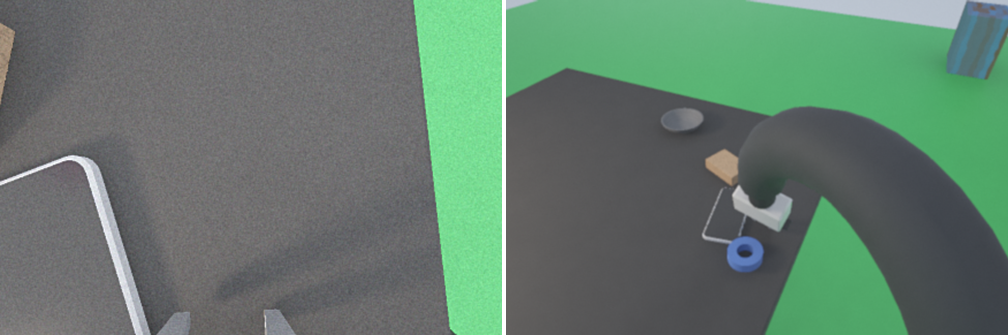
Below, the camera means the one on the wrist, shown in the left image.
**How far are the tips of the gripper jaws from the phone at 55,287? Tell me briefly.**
The distance from the fingertips to the phone at 55,287 is 7.6 centimeters.

